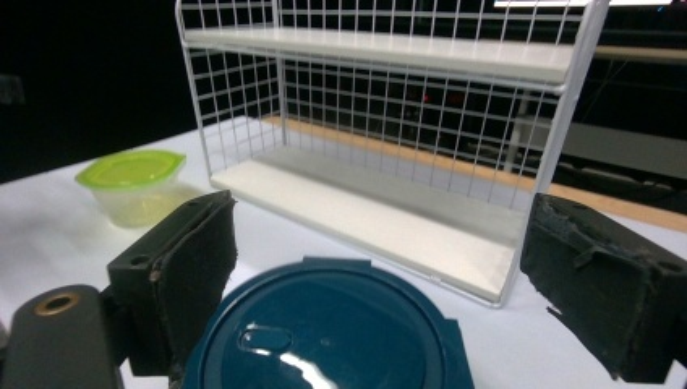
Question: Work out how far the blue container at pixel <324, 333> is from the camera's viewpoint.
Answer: About 0.204 m

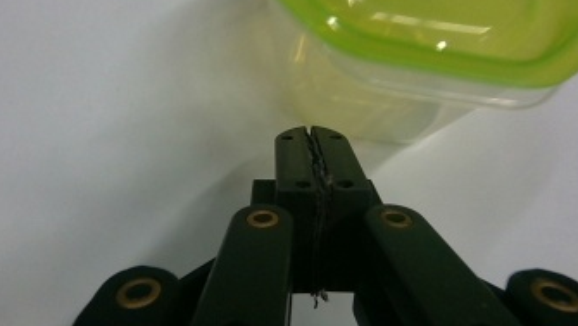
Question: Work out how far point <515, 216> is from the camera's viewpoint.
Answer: About 0.145 m

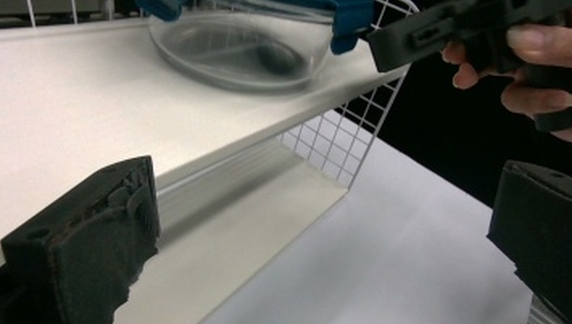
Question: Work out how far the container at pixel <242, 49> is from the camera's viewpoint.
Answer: About 0.224 m

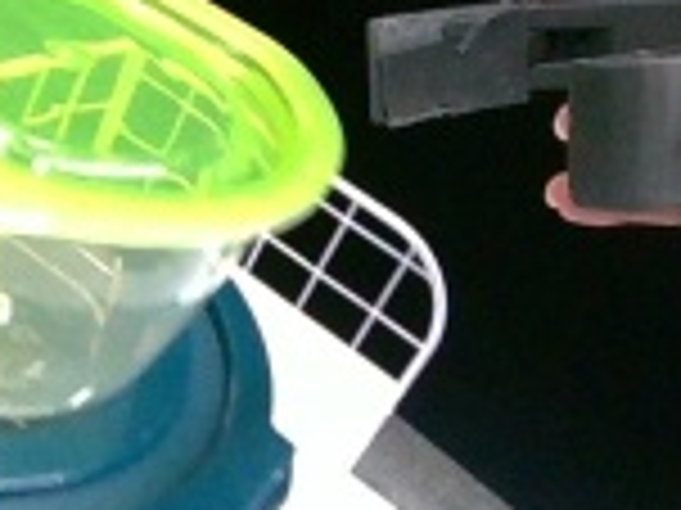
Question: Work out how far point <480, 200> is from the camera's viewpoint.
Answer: About 1.267 m

